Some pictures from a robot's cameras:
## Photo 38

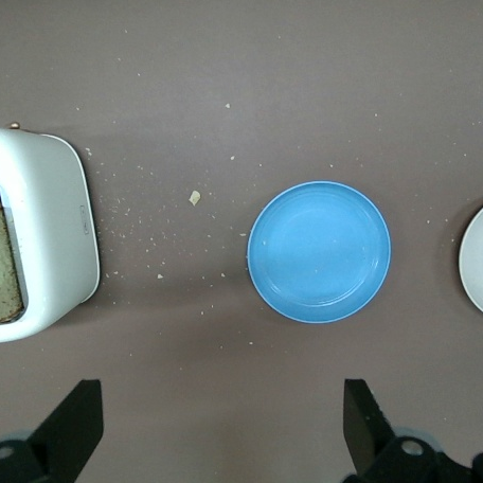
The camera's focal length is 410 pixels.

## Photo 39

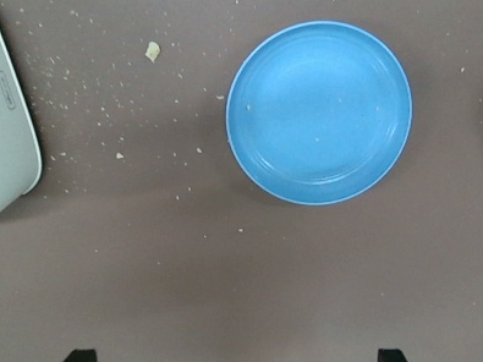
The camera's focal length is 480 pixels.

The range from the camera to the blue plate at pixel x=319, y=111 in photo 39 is 51.8 centimeters.
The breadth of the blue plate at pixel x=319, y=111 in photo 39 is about 19.8 centimeters.
